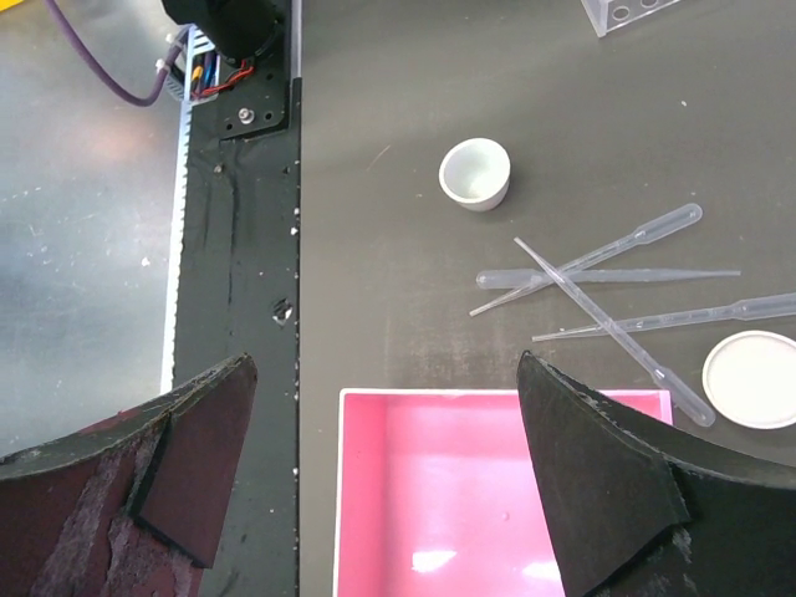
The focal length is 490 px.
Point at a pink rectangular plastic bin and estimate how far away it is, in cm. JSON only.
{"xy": [440, 516], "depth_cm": 31.1}
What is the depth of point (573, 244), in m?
0.32
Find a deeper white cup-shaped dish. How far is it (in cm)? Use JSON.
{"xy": [476, 168], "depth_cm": 33.5}
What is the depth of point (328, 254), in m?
0.38
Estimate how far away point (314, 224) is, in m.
0.39
